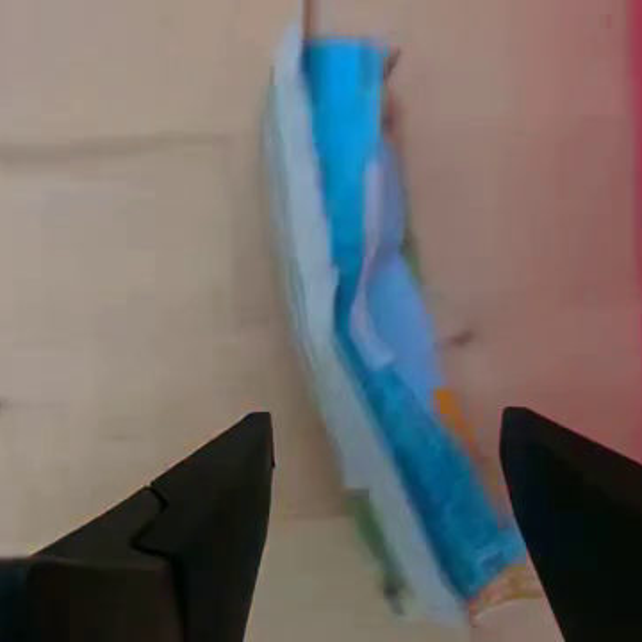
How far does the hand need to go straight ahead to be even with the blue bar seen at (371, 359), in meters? 0.007
